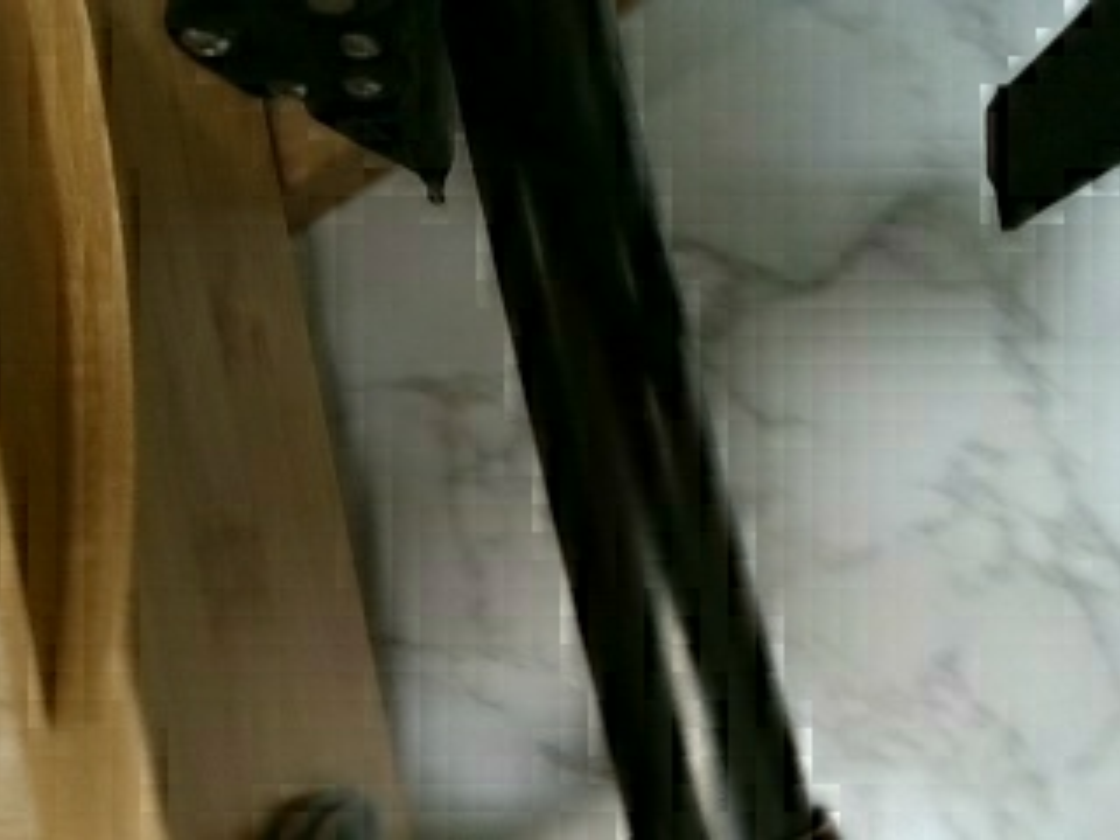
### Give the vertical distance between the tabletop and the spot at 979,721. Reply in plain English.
The spot at 979,721 is 0.0cm above the tabletop.

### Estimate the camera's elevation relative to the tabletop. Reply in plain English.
The lens's height over the tabletop is 21.6cm.

